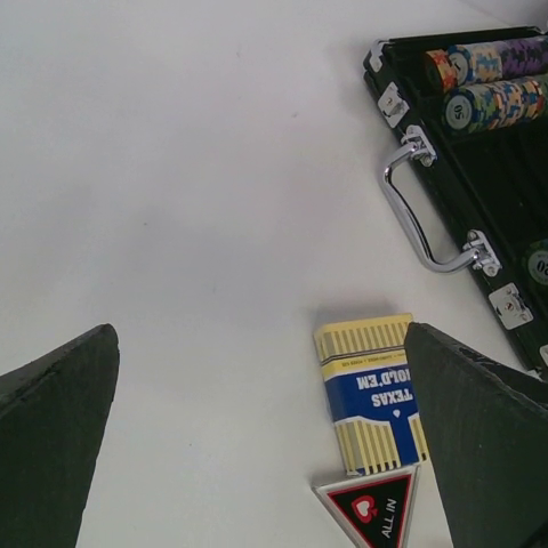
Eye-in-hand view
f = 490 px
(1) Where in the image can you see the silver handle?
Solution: (405, 218)
